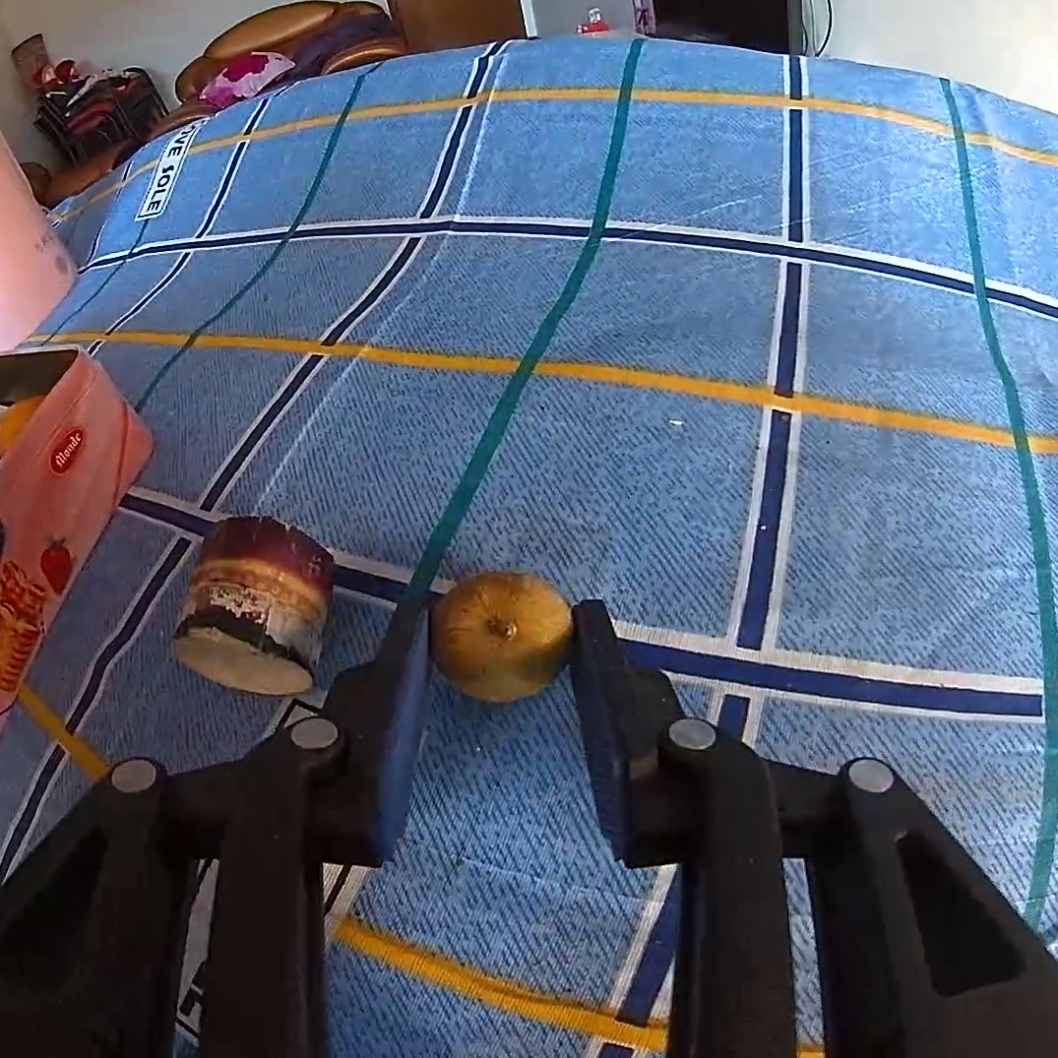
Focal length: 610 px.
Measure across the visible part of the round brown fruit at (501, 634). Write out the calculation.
True span: about 2.5 cm
Edges: (501, 572), (501, 702)
Span in the image = 702 - 572 = 130 px
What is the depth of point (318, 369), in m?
0.204
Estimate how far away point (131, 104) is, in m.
2.789
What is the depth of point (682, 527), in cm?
14.0
